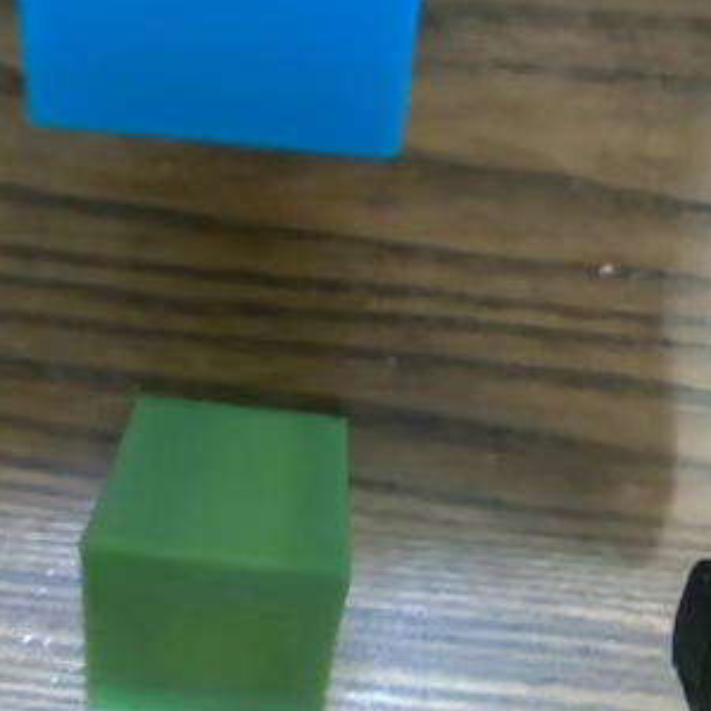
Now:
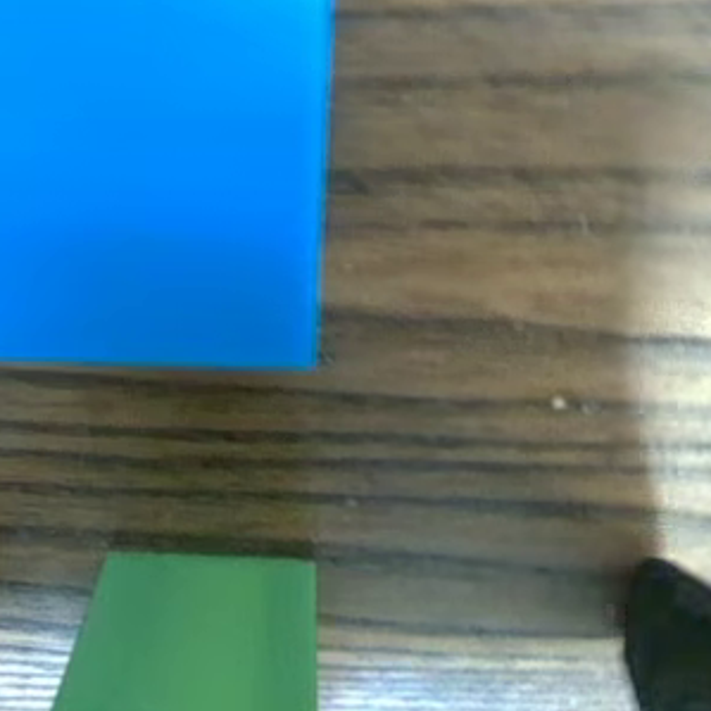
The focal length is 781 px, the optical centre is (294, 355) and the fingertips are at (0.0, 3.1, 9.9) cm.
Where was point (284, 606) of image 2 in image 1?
[315, 455]
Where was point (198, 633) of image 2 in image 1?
[232, 471]
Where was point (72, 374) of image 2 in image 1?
[120, 202]
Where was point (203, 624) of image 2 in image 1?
[236, 463]
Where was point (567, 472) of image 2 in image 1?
[607, 342]
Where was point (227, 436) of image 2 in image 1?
[271, 281]
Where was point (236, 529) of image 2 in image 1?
[270, 381]
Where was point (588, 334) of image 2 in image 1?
[645, 197]
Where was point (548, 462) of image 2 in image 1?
[590, 331]
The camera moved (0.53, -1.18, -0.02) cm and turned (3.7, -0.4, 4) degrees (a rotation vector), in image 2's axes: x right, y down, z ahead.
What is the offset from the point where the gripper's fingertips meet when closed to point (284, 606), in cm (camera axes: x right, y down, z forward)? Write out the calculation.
Same point in image 1: (315, 455)
Lens distortion: small
With the camera's turn undone = (315, 455) rotated by (-3.7, 0.4, -4) degrees = (329, 505)
Parallax in y = 505 - 606 = -101 px
Pixels from centre = 505 - 355 = 150 px
Depth = (focal length * move down - pixels from centre * move ahead) / parallax = (781 * (-1.18) - 150 * (-0.02)) / (-101) = (-921.58 - (-3)) / (-101) = -918.58 / (-101) = 9.1 cm
Right of the camera = (x - centre x) * depth / focal length = (284 - 294) * 9.1 / 781 = -0.1 cm
Down from the camera = (y - centre y) * depth / focal length = (606 - 355) * 9.1 / 781 = 2.9 cm
From the fingertips = (right, down, depth) - fingertips = (-0.1, 2.9, 9.1) - (0.0, 3.1, 9.9) = (-0.1, -0.2, -0.8) cm
Between the fingers? yes
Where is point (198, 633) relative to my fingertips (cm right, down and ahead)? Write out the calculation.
Same point in image 1: (232, 471)
Lens distortion: small
With the camera's turn undone = (232, 471) rotated by (-3.7, 0.4, -4) degrees = (247, 527)
Parallax in y = 527 - 633 = -106 px
Pixels from centre = 527 - 355 = 172 px
Depth = (focal length * move down - pixels from centre * move ahead) / parallax = (781 * (-1.18) - 172 * (-0.02)) / (-106) = (-921.58 - (-3.44)) / (-106) = -918.14 / (-106) = 8.7 cm
Right of the camera = (x - centre x) * depth / focal length = (198 - 294) * 8.7 / 781 = -1.1 cm
Down from the camera = (y - centre y) * depth / focal length = (633 - 355) * 8.7 / 781 = 3.1 cm
From the fingertips = (right, down, depth) - fingertips = (-1.1, 3.1, 8.7) - (0.0, 3.1, 9.9) = (-1.1, 0.0, -1.2) cm
Between the fingers? yes
